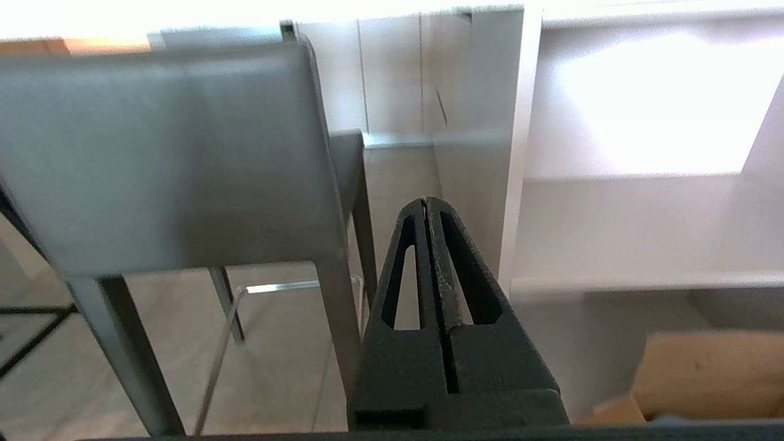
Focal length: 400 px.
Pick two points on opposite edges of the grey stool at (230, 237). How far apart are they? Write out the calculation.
Actual span ≈ 60.8 cm
Edge pixels: (43, 251), (370, 228)
Span in the image = sqrt((370 - 43)^2 + (251 - 228)^2) = 328 px
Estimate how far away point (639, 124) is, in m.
0.77
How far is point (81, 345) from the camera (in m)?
1.12
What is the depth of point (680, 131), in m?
0.77
